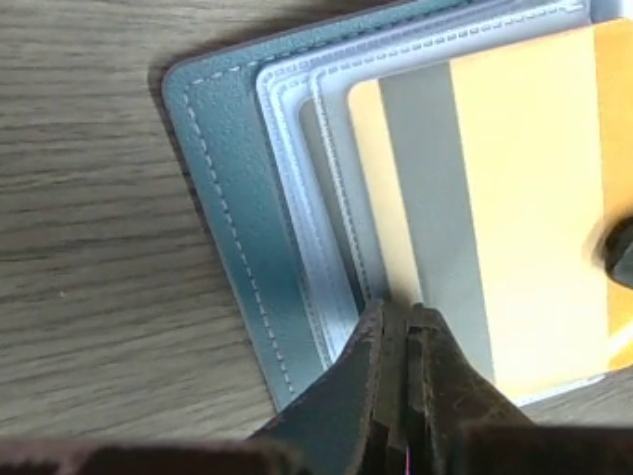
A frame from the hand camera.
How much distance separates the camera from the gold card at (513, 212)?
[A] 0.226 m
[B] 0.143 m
[B] 0.143 m
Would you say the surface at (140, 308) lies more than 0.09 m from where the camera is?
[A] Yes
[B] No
[A] Yes
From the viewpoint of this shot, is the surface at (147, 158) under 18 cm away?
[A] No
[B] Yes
[B] Yes
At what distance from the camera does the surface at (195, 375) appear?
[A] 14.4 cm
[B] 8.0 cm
[A] 14.4 cm
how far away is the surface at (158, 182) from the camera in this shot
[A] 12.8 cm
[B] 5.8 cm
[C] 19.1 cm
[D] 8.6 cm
[A] 12.8 cm
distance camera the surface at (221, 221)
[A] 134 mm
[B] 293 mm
[A] 134 mm
